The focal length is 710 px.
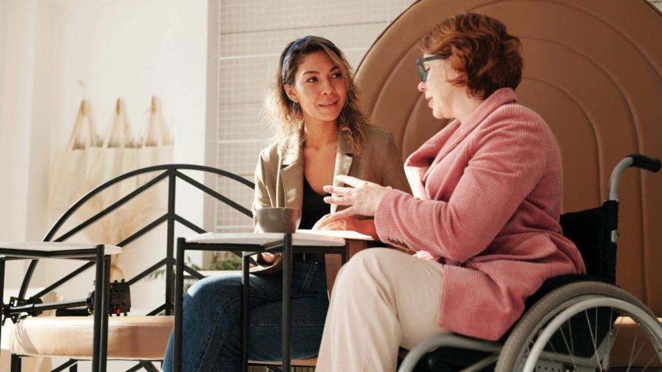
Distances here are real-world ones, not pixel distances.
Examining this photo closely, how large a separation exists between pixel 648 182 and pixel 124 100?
3880mm

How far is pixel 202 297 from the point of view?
1934 millimetres

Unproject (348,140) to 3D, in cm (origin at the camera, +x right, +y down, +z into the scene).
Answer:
(6, -15, 227)

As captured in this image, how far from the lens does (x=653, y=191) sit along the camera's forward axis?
8.60ft

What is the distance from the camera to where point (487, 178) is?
144 centimetres

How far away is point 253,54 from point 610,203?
3636mm

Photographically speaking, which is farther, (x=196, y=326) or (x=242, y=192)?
(x=242, y=192)

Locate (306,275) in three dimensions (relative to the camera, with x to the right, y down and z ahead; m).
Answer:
(-0.07, 0.26, 2.08)

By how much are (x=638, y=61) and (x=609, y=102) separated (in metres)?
0.19

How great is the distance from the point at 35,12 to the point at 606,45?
13.7 ft

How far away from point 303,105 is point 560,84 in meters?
1.08

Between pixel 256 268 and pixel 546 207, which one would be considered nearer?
pixel 546 207

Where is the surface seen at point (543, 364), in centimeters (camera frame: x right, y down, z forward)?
(42, 35, 140)

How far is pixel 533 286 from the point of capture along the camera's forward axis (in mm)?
1403

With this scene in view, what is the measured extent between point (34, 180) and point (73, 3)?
4.67 ft

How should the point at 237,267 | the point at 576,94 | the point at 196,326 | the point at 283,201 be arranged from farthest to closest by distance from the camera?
1. the point at 237,267
2. the point at 576,94
3. the point at 283,201
4. the point at 196,326

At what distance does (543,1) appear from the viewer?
2812 mm

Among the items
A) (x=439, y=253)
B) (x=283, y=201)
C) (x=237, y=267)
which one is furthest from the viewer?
(x=237, y=267)

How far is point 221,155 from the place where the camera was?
4.85 metres

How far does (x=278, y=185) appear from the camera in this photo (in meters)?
2.24

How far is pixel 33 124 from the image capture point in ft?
17.0

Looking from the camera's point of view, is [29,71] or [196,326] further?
[29,71]

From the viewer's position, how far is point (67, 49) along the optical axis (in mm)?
5484
